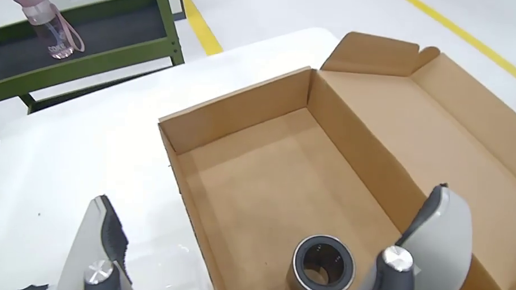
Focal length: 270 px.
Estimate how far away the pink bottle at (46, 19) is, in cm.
76.5
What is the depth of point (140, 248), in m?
0.305
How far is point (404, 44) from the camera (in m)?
0.369
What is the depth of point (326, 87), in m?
0.332
